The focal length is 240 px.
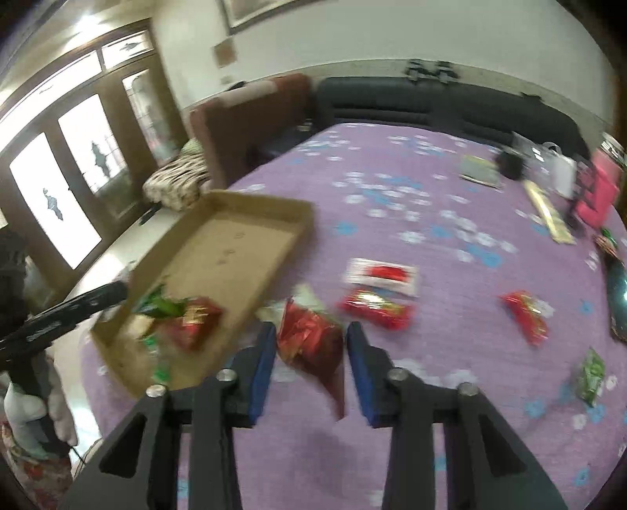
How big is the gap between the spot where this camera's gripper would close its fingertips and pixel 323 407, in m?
0.089

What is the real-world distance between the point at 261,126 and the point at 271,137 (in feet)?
0.331

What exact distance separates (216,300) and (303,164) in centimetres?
33.3

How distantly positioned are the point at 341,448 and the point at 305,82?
6.563 feet

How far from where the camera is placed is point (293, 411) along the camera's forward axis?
0.172 meters

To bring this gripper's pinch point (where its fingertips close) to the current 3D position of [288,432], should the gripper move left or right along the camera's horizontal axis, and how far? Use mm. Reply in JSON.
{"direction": "left", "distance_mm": 20}

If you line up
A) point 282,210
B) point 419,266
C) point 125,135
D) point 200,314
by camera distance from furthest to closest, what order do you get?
point 125,135
point 282,210
point 419,266
point 200,314

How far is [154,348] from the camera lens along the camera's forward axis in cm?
20.6

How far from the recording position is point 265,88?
1210 millimetres

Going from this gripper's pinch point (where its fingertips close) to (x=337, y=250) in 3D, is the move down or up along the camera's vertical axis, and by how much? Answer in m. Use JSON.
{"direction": "up", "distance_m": 0.055}

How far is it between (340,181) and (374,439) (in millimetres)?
376

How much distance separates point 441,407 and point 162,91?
3591 millimetres

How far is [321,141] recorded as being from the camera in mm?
549

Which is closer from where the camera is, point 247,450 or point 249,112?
point 247,450

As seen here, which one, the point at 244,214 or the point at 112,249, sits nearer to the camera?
the point at 244,214

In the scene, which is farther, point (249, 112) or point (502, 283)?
point (249, 112)

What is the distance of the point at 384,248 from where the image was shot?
10.84 inches

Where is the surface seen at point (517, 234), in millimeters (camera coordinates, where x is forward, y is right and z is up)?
(246, 288, 44)

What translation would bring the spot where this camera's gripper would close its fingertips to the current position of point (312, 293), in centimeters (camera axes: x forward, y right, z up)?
(12.2, -0.1, 0.7)

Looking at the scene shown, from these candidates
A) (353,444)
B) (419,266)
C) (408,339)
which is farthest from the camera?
(419,266)

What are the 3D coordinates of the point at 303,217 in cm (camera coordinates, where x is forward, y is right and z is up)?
(31.7, -1.2, 6.5)

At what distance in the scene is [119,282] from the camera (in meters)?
0.168

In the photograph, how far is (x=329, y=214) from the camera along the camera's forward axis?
13.33 inches

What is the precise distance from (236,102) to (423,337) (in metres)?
1.447

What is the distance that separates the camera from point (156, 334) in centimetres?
23.7

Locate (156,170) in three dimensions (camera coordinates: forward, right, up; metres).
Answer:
(2.440, -2.003, 1.228)

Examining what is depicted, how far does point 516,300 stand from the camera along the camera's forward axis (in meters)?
0.176
